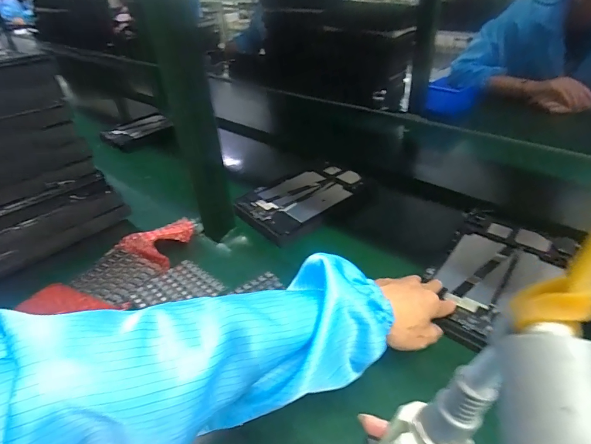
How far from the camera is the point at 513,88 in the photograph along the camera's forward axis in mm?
975

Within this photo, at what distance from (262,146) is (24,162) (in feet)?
1.916

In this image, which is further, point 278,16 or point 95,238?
point 278,16

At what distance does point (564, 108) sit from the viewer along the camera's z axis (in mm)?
941

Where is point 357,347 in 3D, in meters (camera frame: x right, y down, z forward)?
(0.053, 0.107, 0.305)

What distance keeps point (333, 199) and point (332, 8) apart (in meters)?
0.851

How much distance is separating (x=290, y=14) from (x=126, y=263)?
1.047 metres

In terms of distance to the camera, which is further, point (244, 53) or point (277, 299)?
point (244, 53)

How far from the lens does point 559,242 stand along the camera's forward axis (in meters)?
0.515

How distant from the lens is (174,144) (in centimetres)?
100.0

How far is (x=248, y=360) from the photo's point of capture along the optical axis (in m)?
0.259

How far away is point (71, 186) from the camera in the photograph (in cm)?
52.8

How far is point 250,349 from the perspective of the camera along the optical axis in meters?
0.260

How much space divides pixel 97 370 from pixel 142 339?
1.21 inches

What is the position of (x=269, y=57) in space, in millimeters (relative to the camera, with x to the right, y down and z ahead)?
(-102, -656, 1434)

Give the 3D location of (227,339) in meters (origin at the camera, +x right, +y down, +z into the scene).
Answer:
(-0.047, 0.081, 0.248)

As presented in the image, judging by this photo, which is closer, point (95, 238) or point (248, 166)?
point (95, 238)

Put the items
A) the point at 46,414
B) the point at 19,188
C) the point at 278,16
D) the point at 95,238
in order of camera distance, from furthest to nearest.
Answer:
the point at 278,16, the point at 95,238, the point at 19,188, the point at 46,414

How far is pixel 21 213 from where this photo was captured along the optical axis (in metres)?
0.495

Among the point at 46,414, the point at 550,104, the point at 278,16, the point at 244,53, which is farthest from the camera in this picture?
the point at 244,53

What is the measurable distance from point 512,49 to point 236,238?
40.08 inches

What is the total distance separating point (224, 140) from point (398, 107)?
1.679 ft

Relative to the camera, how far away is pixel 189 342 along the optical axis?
0.236m
